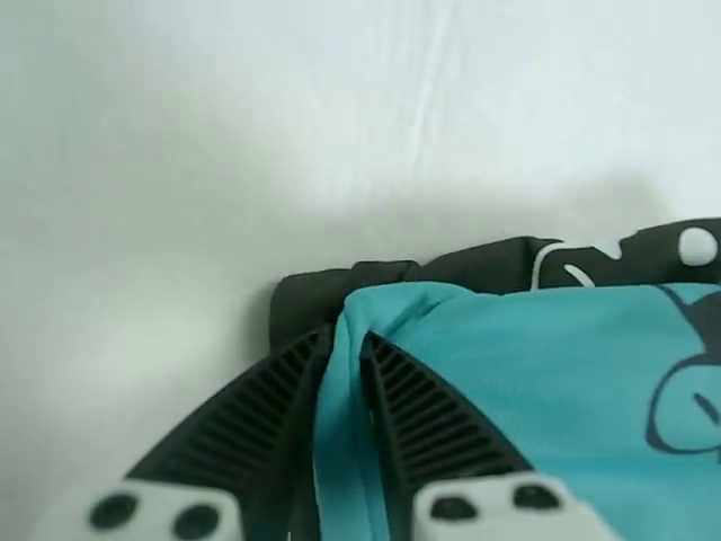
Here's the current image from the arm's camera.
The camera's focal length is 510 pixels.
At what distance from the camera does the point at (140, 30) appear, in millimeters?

Roughly 152 millimeters.

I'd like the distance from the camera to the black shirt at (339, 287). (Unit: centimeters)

It's 14.7 centimeters away.

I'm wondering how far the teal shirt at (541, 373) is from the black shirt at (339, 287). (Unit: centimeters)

The distance is about 6.1 centimeters.

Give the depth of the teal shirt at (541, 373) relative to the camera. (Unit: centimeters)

13.9 centimeters or so.

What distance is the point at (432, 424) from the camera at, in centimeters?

The depth is 9.6 centimeters.

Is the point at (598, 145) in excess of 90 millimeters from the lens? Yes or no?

yes

